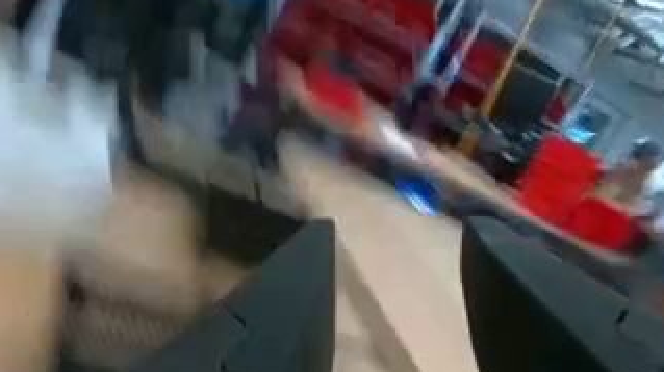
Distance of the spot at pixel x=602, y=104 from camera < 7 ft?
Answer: no
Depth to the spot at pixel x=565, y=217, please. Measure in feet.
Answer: 9.7
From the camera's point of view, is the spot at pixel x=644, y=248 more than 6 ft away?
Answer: yes
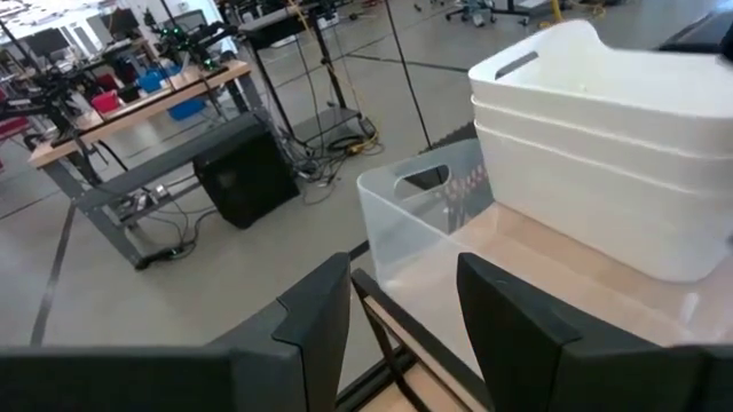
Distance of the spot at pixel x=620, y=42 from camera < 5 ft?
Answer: no
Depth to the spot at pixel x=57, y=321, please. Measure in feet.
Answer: 6.9
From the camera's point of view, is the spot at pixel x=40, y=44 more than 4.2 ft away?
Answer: yes
